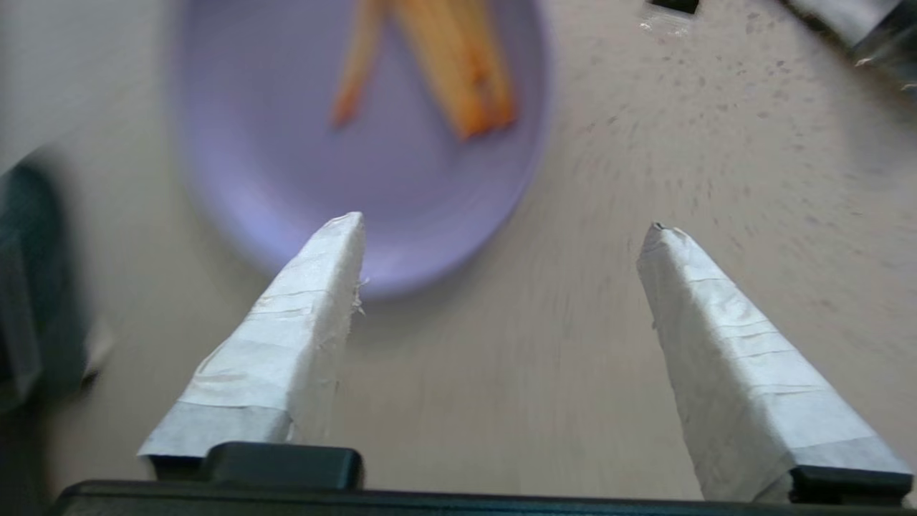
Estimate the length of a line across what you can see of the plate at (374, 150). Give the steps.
Real span ≈ 20.2 cm
Opposite edges: (180, 150), (541, 150)
Apparent span = 541 - 180 = 361 px
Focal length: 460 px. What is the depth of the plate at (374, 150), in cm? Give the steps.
Distance from the camera = focal length * real span / apparent span = 460 * 20.2 / 361 = 25.7 cm
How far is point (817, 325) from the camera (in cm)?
22.6
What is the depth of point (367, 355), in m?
0.286
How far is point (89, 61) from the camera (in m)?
0.276
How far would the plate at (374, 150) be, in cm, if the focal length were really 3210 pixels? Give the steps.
Distance from the camera = focal length * real span / apparent span = 3210 * 20.2 / 361 = 179.6 cm
